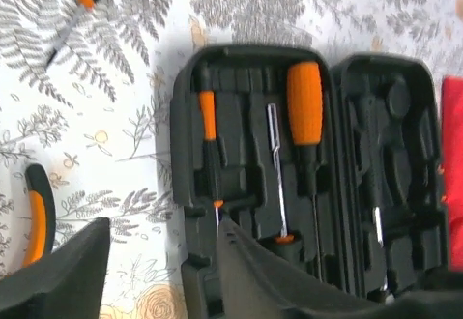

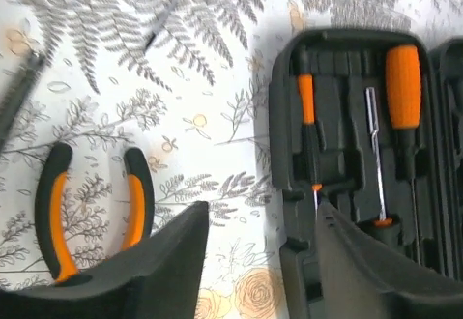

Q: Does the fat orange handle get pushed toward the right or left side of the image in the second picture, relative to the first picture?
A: right
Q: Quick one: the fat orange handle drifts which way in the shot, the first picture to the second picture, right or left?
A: right
